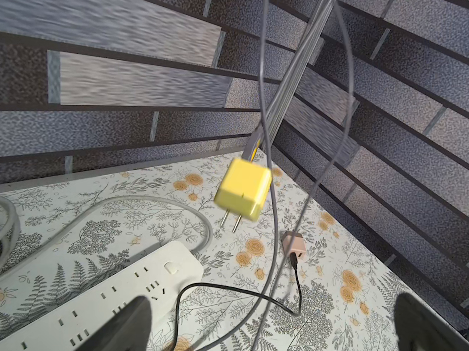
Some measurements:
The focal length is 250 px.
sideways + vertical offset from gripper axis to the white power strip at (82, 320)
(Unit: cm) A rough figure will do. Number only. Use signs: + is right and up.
[-20, -18]
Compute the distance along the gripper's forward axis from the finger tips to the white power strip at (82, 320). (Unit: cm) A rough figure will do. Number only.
11
